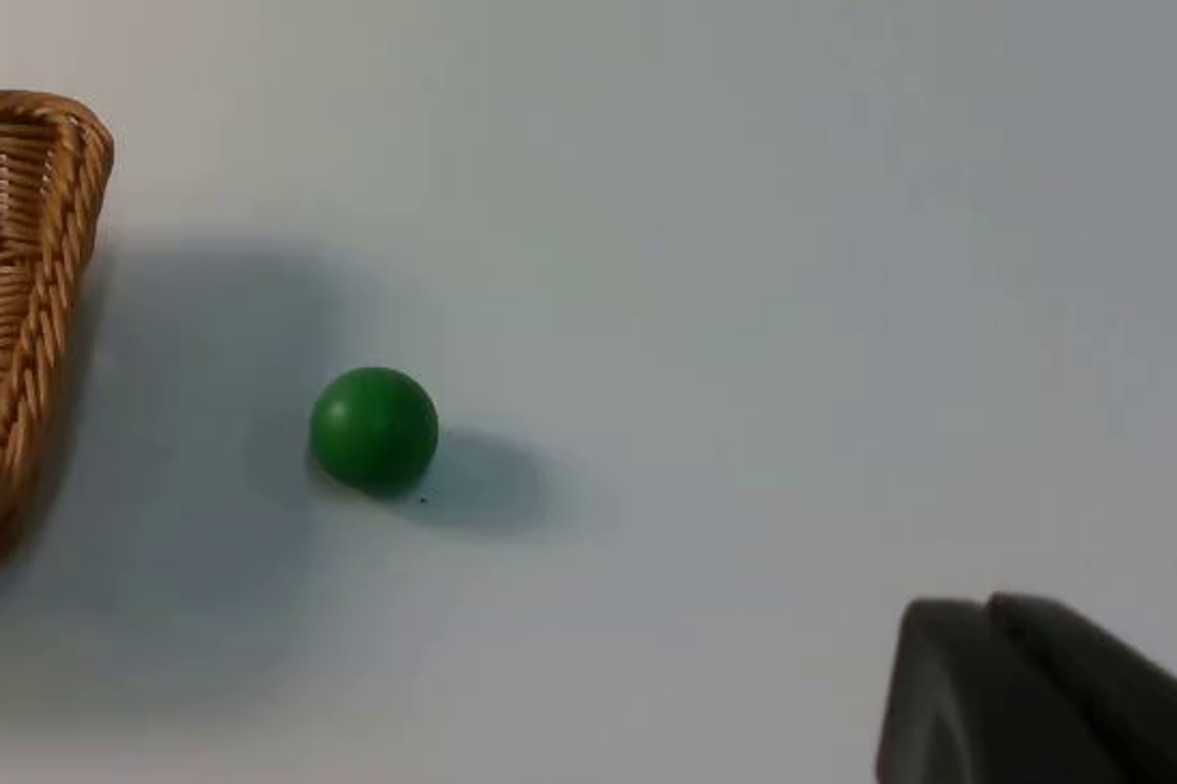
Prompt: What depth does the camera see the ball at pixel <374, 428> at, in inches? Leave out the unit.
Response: 17.0

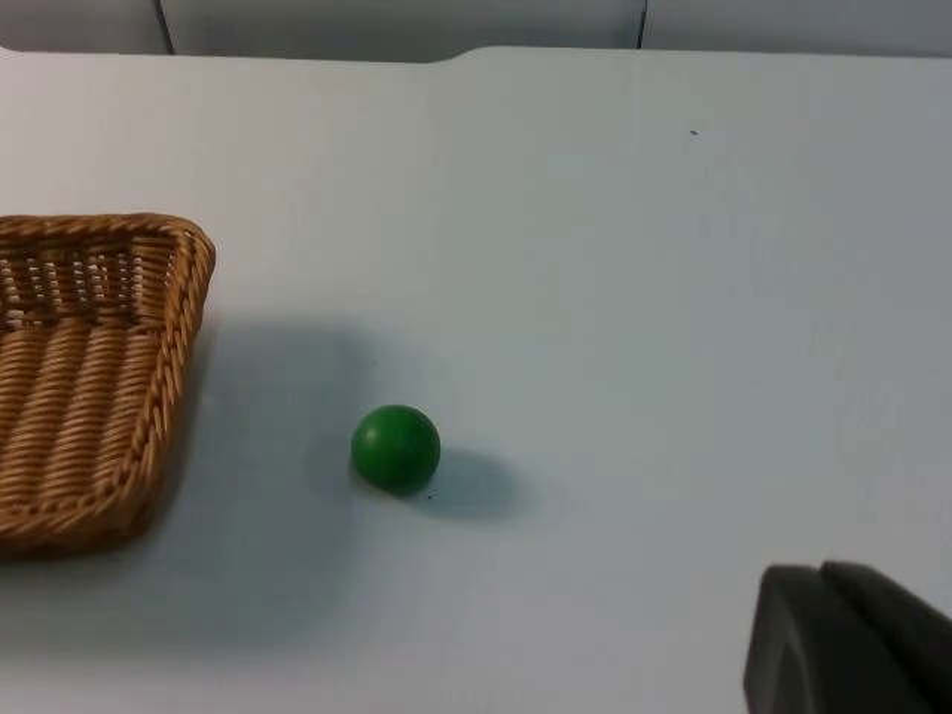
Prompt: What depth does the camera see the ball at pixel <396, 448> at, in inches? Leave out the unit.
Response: 17.0

